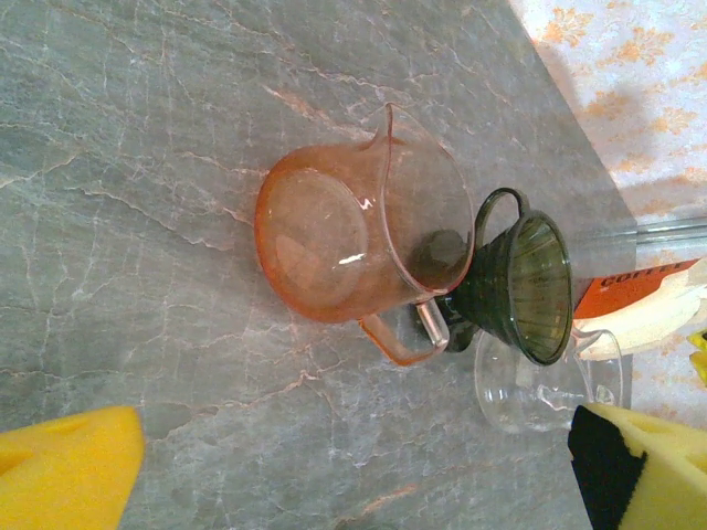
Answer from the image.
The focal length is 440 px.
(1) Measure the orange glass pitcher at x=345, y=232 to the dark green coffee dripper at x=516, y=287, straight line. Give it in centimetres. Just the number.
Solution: 17.4
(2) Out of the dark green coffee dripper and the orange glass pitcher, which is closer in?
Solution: orange glass pitcher
